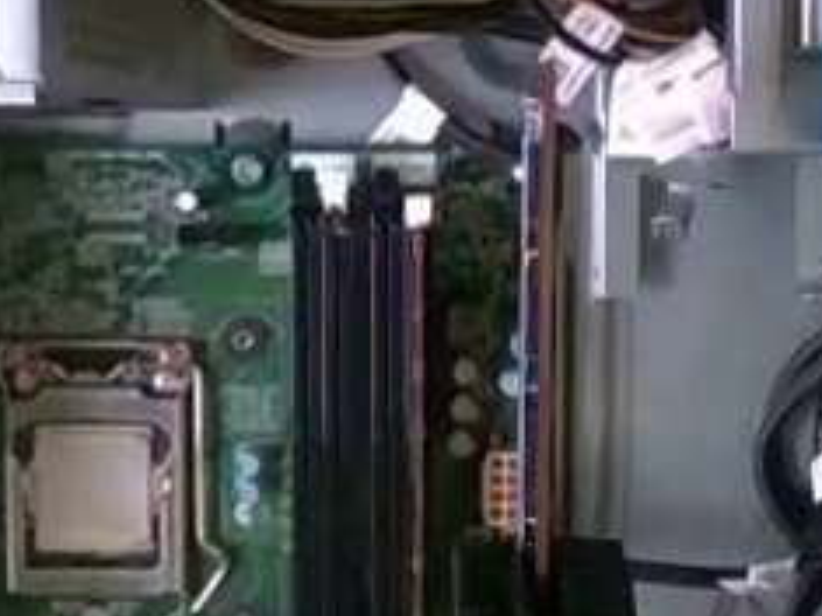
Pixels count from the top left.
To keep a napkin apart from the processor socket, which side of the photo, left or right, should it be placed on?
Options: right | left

right

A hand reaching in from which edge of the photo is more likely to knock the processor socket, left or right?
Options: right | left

left

